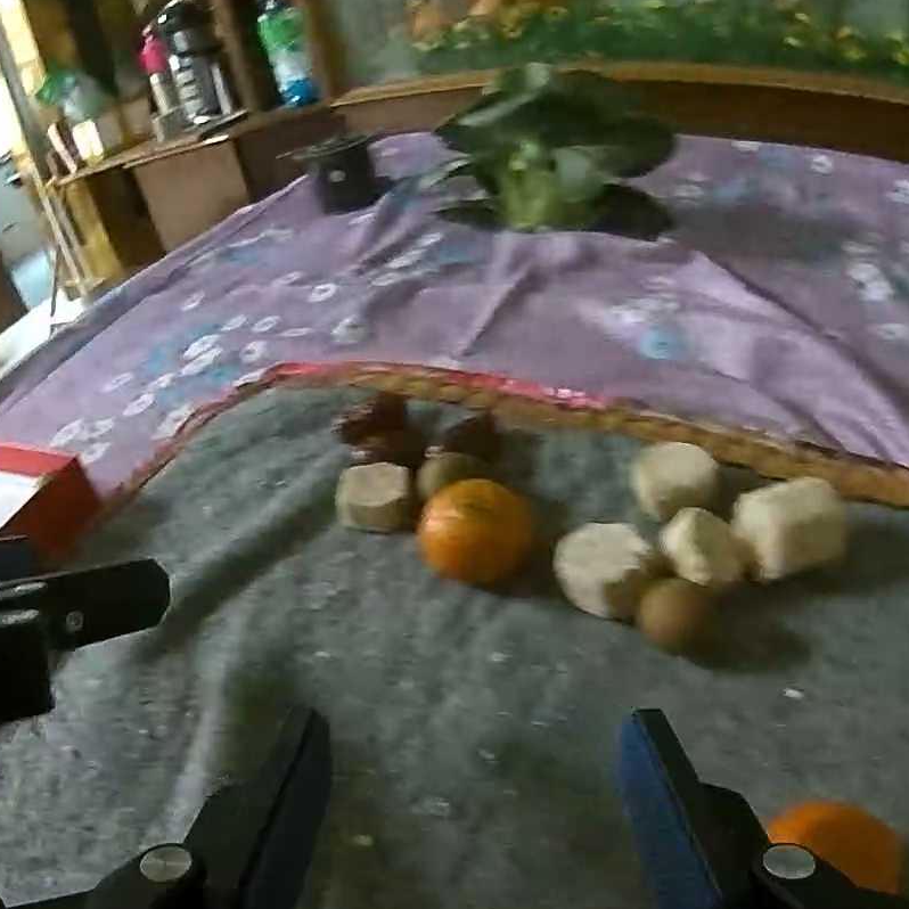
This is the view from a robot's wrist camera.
The true width of the small brown round fruit @ (676, 612) is 0.02m.
Depth comparison of the purple cloth @ (784, 313) and the small brown round fruit @ (676, 612): the farther is the purple cloth.
